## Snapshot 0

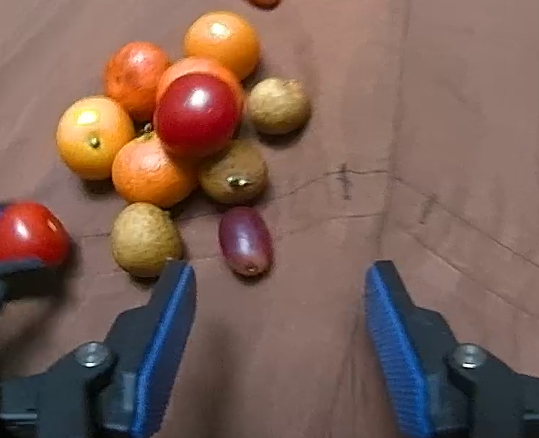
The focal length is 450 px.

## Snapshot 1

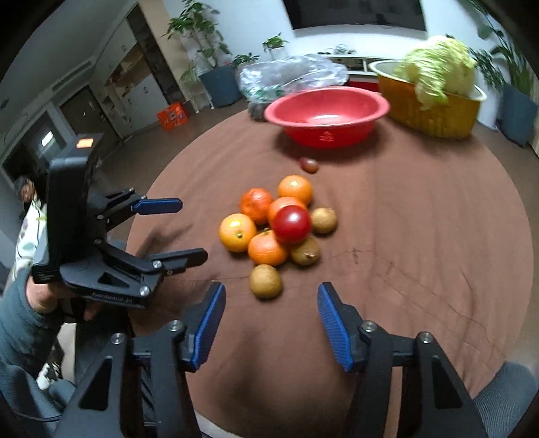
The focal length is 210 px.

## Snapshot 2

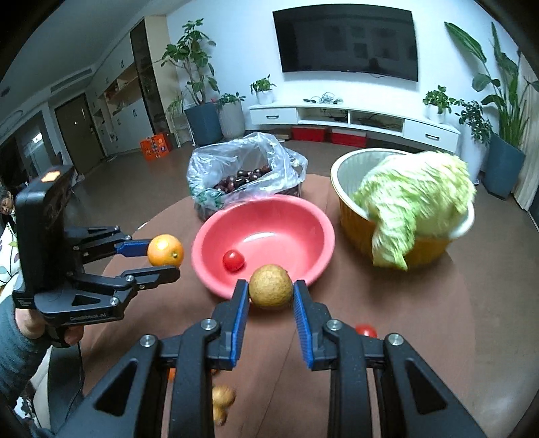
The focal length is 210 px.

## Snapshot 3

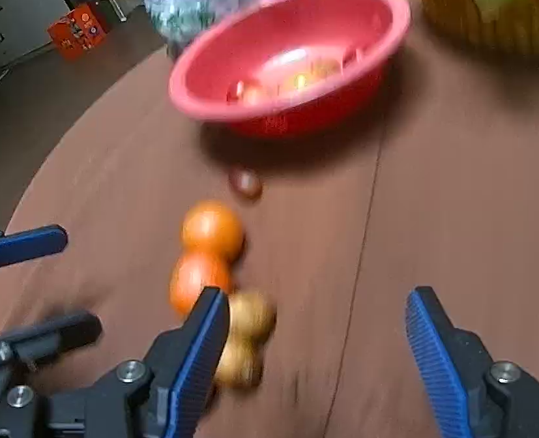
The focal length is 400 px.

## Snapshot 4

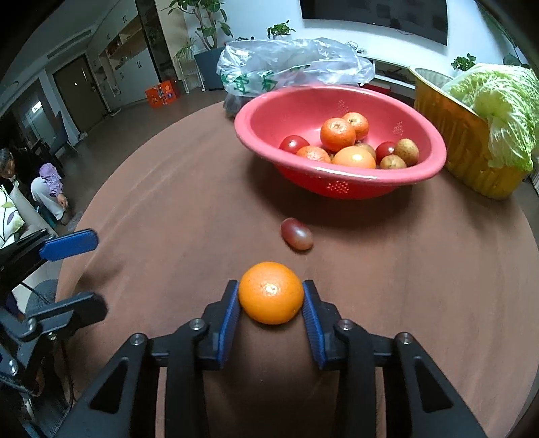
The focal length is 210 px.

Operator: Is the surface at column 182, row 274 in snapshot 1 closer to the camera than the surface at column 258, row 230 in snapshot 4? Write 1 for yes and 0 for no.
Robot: 0
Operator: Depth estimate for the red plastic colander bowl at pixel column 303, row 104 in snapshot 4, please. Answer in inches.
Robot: 8.5
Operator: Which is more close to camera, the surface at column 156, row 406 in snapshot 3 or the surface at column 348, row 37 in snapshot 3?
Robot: surface at column 156, row 406 in snapshot 3
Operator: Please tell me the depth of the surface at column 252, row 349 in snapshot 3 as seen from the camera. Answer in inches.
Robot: 7.5
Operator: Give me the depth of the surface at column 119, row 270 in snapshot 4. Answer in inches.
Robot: 6.2
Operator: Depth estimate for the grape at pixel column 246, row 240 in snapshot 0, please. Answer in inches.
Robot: 6.2
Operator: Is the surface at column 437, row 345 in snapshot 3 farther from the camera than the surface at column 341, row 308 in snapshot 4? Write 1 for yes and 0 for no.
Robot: 0
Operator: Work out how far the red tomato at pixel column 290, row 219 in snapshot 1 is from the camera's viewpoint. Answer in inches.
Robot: 6.0
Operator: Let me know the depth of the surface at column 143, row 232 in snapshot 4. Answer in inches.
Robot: 7.1
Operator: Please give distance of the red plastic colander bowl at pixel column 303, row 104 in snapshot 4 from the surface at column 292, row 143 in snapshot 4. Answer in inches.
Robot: 3.4
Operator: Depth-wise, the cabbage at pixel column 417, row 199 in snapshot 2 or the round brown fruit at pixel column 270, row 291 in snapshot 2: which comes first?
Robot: round brown fruit
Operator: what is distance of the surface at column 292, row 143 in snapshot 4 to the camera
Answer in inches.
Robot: 7.1
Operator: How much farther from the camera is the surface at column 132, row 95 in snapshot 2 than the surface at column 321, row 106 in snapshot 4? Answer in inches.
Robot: 82.0
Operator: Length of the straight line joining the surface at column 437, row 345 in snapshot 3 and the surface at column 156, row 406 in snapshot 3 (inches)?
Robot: 2.5
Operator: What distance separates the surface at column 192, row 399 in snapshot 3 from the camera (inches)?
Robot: 3.3
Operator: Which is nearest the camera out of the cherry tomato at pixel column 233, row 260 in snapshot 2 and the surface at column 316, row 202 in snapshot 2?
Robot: cherry tomato at pixel column 233, row 260 in snapshot 2
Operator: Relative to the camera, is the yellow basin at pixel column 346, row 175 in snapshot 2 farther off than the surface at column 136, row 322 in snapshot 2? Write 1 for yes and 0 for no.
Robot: 1
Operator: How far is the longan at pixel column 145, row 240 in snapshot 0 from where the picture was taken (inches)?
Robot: 6.1
